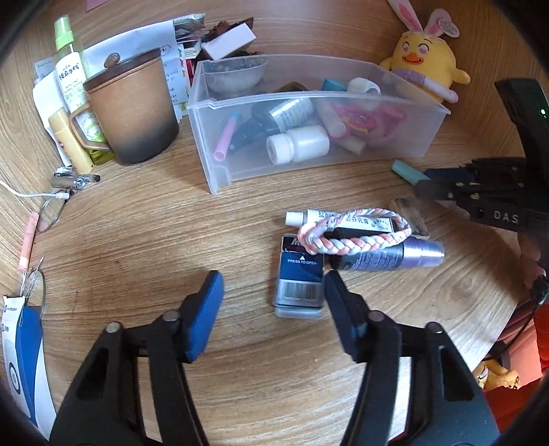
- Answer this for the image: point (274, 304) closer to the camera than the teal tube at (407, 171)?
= yep
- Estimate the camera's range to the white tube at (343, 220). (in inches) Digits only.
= 5.0
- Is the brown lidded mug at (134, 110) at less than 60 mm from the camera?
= nope
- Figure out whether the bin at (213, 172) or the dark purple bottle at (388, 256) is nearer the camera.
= dark purple bottle
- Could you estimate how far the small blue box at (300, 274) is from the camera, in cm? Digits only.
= 11.9
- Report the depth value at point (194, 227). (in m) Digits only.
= 0.148
